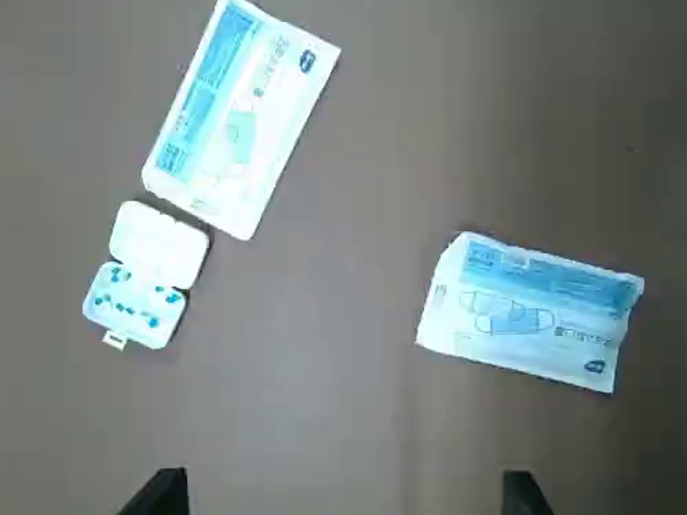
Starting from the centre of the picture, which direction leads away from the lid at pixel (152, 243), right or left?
right
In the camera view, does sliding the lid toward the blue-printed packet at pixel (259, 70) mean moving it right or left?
right
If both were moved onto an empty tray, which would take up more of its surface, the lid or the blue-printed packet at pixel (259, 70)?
the blue-printed packet
